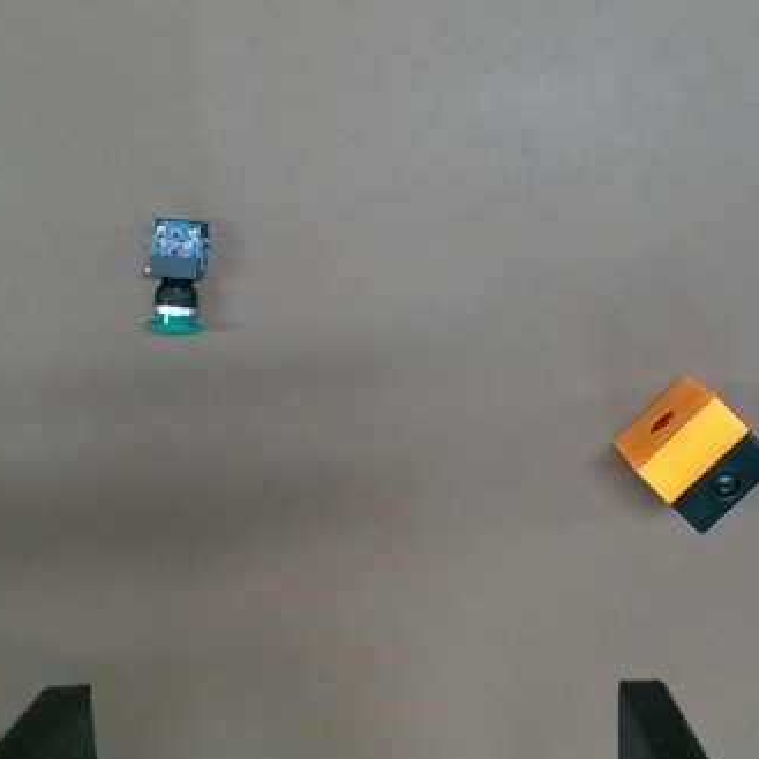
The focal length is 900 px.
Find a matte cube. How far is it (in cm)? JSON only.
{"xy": [690, 448], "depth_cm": 58.4}
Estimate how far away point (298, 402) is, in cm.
65.8
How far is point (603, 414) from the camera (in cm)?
65.8
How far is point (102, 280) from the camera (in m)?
0.64
